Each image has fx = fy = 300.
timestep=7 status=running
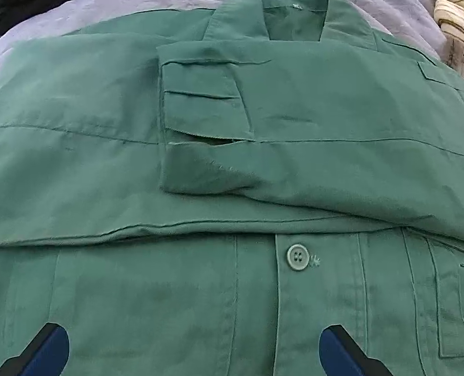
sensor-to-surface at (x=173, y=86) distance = 21 centimetres
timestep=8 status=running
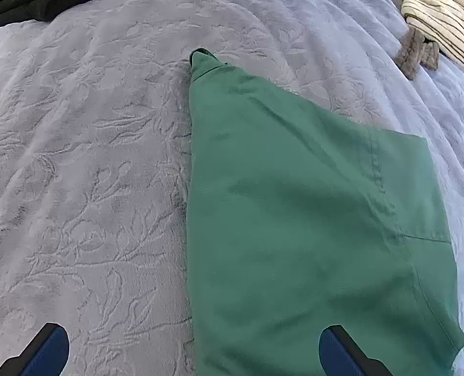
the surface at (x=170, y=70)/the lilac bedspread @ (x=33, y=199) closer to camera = The lilac bedspread @ (x=33, y=199)
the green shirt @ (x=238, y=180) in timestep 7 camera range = 18 centimetres
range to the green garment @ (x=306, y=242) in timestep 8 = 22 centimetres
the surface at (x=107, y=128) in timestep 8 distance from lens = 28 centimetres
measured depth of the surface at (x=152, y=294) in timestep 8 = 22 centimetres
